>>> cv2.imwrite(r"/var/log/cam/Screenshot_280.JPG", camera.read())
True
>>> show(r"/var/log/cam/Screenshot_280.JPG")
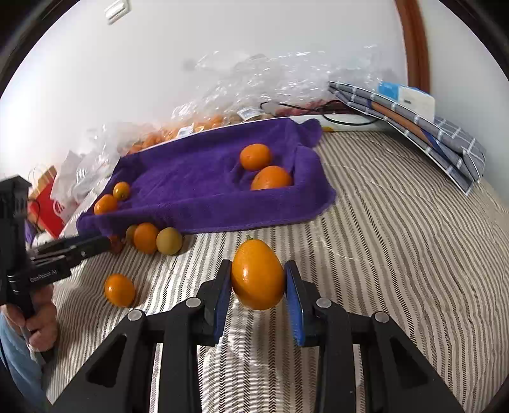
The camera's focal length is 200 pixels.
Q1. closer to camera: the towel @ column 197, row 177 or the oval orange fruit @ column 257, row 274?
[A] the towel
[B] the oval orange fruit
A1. B

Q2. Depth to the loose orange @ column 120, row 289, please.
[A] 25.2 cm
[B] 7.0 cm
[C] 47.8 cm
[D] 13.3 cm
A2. D

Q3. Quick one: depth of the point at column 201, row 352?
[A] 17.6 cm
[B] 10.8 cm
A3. B

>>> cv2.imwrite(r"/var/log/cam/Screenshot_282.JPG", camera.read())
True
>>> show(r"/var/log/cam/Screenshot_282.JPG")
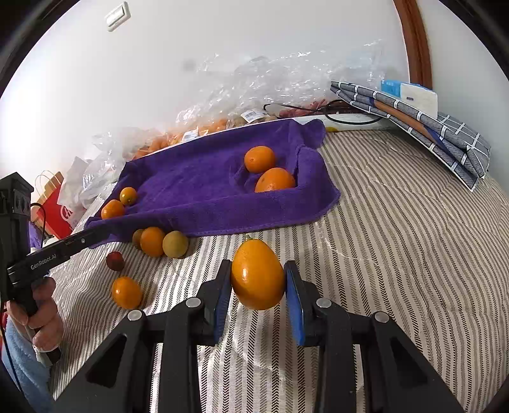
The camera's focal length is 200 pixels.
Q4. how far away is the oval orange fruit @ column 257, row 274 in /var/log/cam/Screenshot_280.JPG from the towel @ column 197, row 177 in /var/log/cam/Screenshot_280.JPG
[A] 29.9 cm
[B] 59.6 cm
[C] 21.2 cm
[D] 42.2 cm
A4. C

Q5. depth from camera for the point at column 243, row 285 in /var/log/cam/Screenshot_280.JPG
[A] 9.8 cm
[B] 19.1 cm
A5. A

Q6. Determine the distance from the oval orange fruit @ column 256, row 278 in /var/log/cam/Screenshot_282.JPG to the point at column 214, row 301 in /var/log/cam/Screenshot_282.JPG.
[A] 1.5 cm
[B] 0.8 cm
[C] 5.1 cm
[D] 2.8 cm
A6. D

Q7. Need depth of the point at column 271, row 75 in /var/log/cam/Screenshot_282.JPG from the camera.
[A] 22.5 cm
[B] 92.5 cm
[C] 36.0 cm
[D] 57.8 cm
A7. C

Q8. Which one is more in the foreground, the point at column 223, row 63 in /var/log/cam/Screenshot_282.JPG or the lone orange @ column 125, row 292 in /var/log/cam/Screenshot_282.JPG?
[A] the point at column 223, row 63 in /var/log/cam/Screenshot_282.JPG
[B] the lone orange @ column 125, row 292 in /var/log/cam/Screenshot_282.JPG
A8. B

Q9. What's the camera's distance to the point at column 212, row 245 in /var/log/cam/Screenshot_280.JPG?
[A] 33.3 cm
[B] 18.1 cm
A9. B

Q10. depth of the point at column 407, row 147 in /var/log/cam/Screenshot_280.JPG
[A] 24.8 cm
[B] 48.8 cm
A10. A

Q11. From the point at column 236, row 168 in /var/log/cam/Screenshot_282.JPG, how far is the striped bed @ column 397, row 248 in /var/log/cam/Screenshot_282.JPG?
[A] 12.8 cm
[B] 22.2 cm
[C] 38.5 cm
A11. B

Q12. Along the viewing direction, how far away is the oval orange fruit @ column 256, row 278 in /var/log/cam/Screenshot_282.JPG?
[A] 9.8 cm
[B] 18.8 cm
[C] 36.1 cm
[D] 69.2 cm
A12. A

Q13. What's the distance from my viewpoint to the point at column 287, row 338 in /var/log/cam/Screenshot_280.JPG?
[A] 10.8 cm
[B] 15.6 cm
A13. A

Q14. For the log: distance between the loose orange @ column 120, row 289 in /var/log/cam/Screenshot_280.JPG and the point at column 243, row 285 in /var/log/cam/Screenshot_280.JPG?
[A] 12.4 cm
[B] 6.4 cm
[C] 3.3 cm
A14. A

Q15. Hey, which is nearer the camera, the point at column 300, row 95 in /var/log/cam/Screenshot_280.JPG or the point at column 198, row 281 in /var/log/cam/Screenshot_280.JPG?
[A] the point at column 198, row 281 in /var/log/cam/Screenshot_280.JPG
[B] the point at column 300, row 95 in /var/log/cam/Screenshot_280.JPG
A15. A

